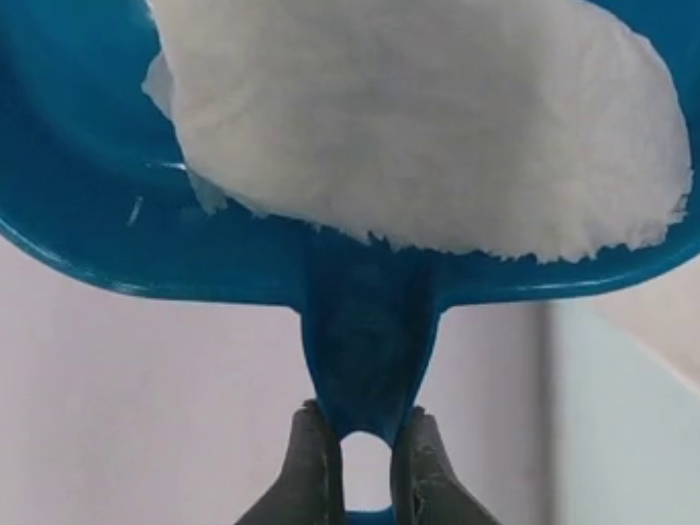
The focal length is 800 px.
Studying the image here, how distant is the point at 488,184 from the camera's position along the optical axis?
4.66 inches

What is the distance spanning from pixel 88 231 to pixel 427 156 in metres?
0.051

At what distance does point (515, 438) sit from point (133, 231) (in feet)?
1.586

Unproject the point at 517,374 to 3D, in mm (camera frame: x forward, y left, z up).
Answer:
(567, -121, -81)

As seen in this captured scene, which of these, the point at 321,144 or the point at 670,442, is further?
the point at 670,442

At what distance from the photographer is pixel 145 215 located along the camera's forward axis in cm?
12.6

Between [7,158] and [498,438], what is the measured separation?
495 millimetres

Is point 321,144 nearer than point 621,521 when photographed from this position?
Yes

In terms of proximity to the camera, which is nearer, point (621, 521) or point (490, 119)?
point (490, 119)

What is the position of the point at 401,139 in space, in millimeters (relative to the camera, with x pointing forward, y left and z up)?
(116, -7, 17)

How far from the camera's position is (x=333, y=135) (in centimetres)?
11.5

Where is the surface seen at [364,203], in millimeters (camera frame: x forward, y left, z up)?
(118, -2, 9)

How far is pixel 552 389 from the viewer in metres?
0.548

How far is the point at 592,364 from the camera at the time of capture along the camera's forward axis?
0.528m

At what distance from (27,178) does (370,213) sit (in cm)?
5.1

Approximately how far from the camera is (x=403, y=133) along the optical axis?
116 mm

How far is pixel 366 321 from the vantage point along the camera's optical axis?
12.4cm

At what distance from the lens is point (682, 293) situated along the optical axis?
489 millimetres

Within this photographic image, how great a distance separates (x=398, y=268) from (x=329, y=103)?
27 mm

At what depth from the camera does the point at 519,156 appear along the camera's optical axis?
11.7cm

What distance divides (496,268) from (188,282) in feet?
0.154
